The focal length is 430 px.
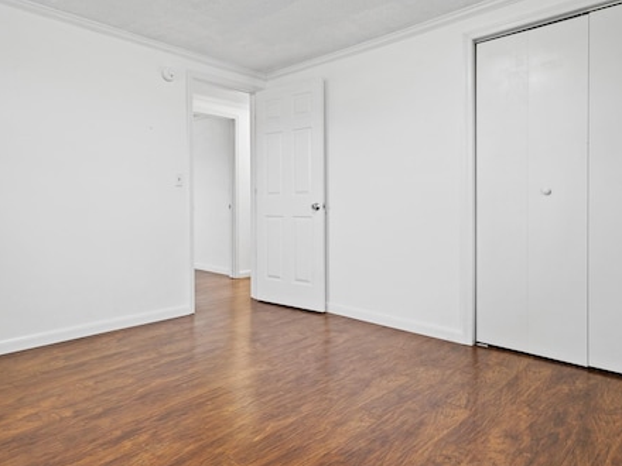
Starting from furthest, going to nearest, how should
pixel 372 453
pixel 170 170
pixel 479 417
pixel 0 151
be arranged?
pixel 170 170 > pixel 0 151 > pixel 479 417 > pixel 372 453

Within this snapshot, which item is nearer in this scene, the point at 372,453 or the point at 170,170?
the point at 372,453

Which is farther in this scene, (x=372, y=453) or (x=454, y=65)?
(x=454, y=65)

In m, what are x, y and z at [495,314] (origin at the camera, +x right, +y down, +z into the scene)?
(1.28, 0.56, 3.27)

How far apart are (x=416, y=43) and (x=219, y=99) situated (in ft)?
9.65

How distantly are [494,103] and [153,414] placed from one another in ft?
9.66

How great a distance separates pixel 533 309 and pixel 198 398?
2.26 m

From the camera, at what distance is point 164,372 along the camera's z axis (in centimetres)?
256

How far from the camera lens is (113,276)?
3.34m

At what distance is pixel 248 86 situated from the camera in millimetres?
4380

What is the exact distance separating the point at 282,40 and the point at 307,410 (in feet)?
9.48

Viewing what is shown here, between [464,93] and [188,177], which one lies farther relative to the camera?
[188,177]

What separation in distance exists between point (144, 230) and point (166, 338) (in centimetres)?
95

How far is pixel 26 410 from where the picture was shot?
2015mm

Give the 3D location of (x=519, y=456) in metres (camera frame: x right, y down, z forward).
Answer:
(0.82, 0.89, 1.90)

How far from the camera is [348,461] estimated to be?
1786 millimetres

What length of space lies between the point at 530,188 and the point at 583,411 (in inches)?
54.6

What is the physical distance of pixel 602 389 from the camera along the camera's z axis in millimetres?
2627

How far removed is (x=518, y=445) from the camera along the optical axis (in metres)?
1.98

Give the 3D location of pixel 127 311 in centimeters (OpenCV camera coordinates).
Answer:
(-152, 65, 344)

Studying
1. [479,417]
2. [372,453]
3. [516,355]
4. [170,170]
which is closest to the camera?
[372,453]

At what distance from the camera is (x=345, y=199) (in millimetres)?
4003

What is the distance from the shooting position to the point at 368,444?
1.92m
